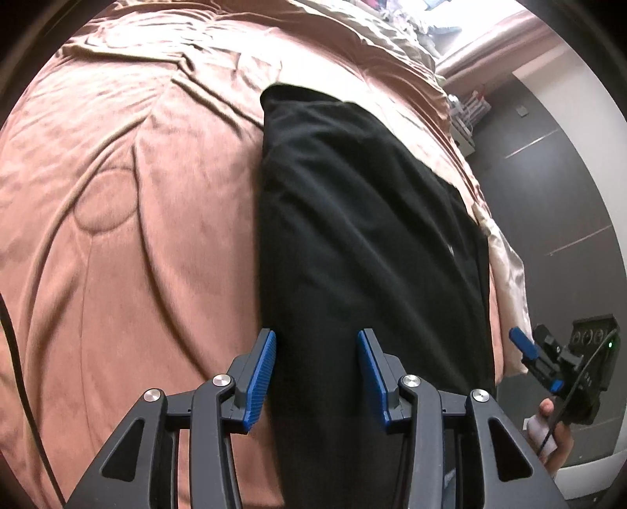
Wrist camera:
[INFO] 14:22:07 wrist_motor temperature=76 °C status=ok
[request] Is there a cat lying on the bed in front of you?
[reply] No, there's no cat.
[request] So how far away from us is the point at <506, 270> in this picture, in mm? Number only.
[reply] 415
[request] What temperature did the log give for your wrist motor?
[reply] 76 °C
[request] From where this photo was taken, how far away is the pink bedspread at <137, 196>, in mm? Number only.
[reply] 127
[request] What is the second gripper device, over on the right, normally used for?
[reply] It is used for grasping and moving objects.
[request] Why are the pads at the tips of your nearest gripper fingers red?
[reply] They aren't red; they're blue.
